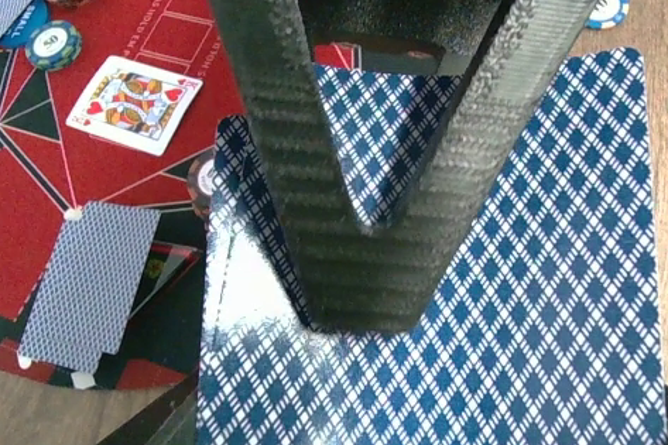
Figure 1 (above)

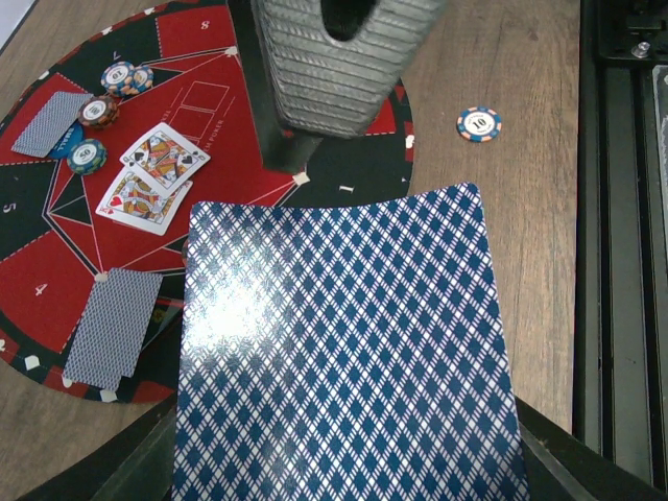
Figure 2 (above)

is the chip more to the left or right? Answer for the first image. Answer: left
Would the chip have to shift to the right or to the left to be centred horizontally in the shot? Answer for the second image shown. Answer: left
